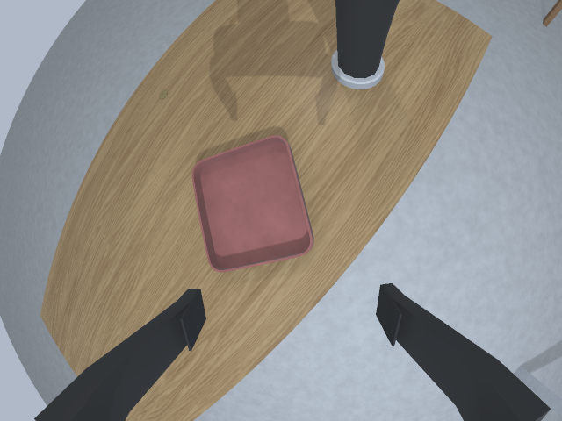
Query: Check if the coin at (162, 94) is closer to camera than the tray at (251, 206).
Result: No
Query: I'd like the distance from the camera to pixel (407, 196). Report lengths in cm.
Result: Approx. 106.9 cm
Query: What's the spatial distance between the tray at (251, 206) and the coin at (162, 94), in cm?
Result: Approx. 31.7 cm
